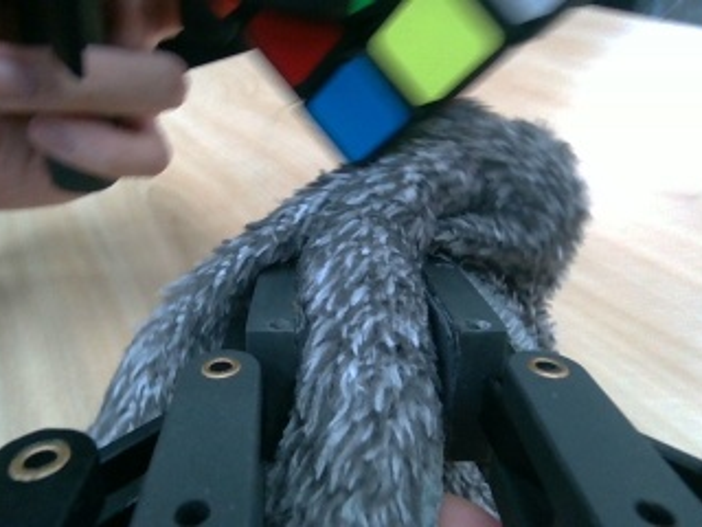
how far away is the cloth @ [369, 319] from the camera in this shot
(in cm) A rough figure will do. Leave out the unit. 7
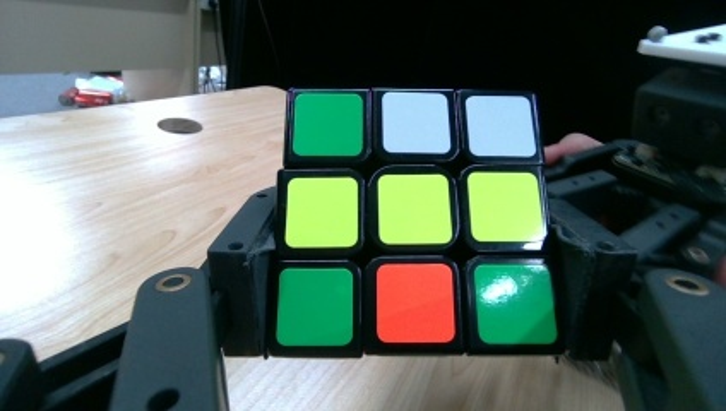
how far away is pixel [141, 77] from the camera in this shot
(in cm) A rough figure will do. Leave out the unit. 176
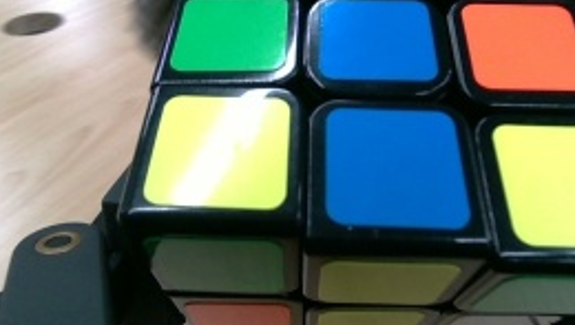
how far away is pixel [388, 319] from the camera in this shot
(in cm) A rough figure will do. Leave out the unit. 9
